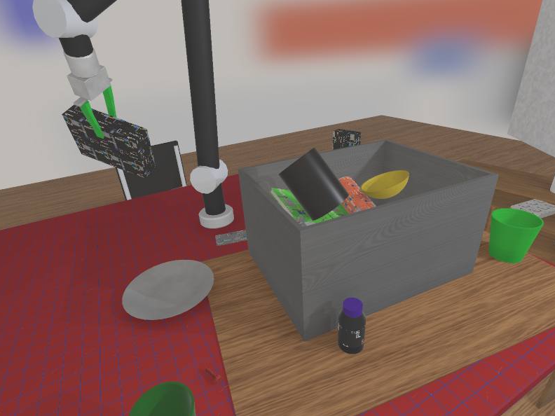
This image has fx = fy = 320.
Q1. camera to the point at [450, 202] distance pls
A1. The point at [450, 202] sits about 21.4in away.

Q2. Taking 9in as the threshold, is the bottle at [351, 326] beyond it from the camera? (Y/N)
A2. Y

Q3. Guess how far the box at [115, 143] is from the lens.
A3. Roughly 34.9in from the viewpoint.

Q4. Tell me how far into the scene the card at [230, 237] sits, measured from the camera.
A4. Its depth is about 33.7in.

